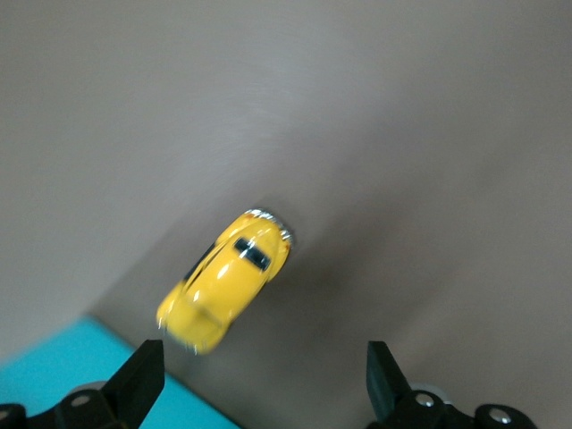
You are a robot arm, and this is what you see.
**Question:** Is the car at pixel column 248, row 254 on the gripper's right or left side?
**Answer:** left

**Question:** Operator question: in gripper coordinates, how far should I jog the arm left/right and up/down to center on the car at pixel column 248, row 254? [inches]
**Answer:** left 0.5in, up 1.5in

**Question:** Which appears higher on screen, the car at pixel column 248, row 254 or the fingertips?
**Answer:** the car at pixel column 248, row 254

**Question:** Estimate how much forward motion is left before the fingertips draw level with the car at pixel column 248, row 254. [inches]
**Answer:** around 1.7in

